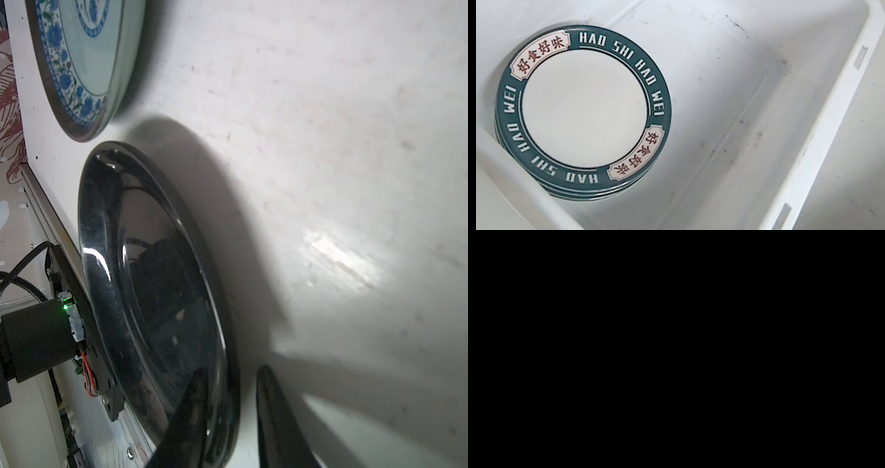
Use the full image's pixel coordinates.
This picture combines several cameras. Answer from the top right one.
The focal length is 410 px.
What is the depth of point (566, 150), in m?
0.41
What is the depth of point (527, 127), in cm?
40.8
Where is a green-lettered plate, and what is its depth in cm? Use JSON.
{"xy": [583, 111], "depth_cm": 44.1}
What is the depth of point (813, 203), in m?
0.49
